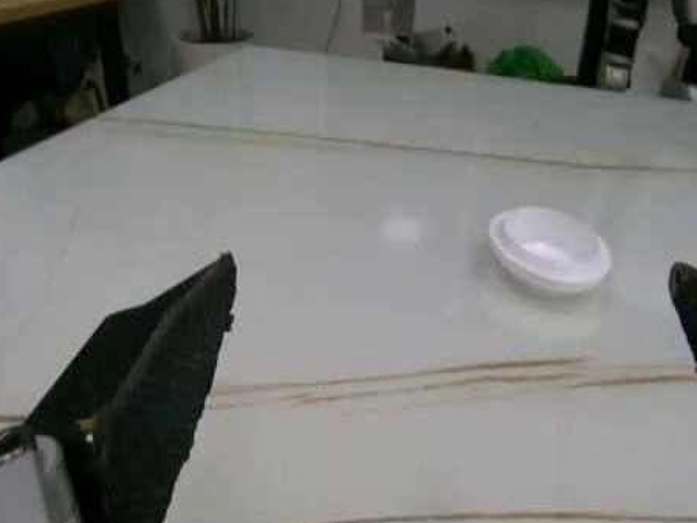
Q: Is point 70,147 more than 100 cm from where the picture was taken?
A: No.
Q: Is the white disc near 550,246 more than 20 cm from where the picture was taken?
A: Yes.
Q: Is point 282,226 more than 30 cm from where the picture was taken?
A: Yes.
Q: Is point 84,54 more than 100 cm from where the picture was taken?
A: Yes.
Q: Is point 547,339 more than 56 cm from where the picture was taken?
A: No.
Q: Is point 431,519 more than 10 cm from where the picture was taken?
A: Yes.
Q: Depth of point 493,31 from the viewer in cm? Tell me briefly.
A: It's 232 cm away.
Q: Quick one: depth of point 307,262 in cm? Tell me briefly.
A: Roughly 40 cm from the viewpoint.
